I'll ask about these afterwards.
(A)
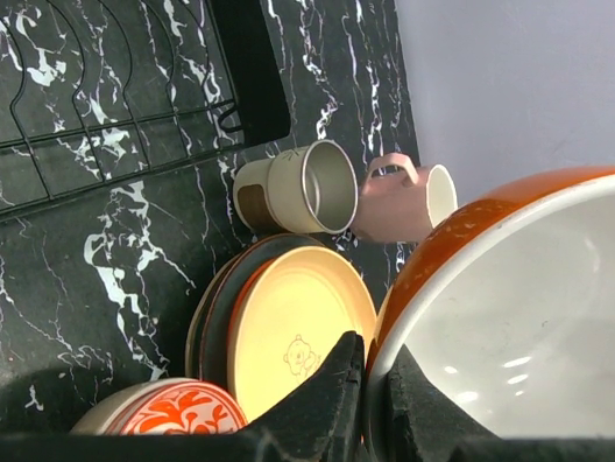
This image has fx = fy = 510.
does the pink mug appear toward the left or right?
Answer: Right
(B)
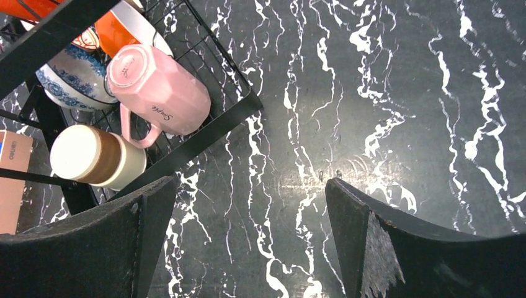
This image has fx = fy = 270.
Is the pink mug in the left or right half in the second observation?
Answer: Left
